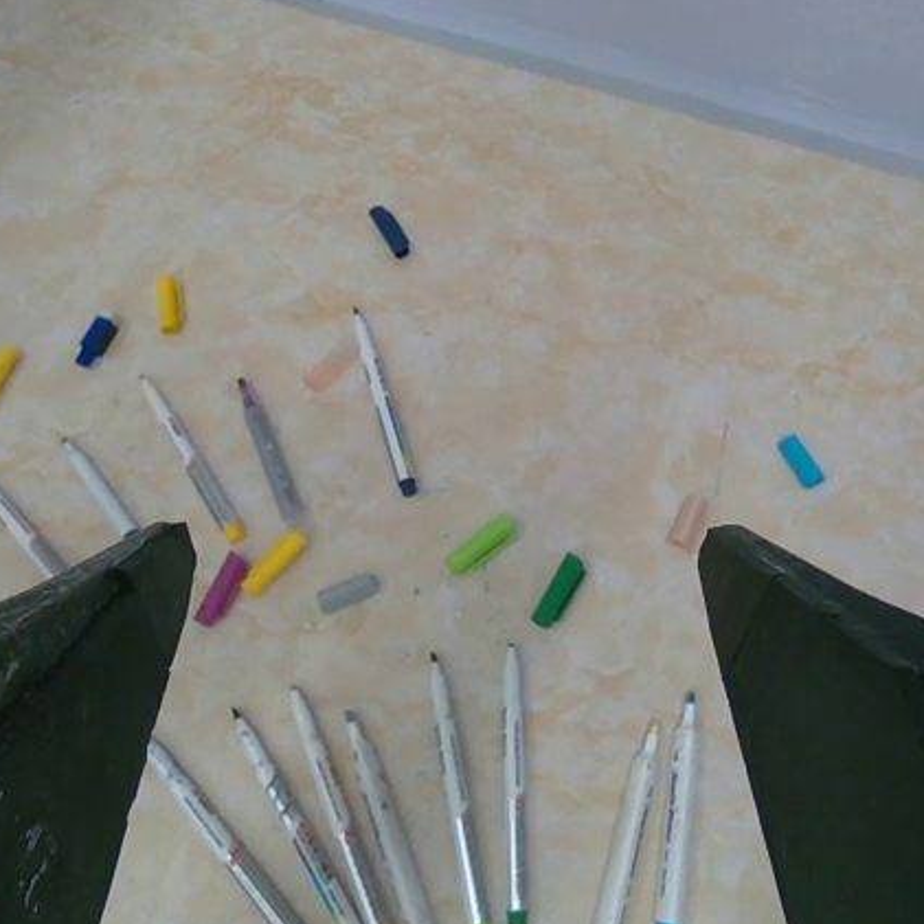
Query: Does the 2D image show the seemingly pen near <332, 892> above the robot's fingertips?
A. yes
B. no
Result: B. no
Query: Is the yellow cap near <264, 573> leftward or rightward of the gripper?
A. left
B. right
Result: A. left
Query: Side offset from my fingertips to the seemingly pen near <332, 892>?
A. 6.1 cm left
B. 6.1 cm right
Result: A. 6.1 cm left
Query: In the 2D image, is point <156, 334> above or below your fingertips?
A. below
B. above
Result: B. above
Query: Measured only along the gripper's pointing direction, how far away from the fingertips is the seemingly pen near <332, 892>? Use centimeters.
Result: 0.6 cm
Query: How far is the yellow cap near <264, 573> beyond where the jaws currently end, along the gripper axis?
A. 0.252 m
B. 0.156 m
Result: B. 0.156 m
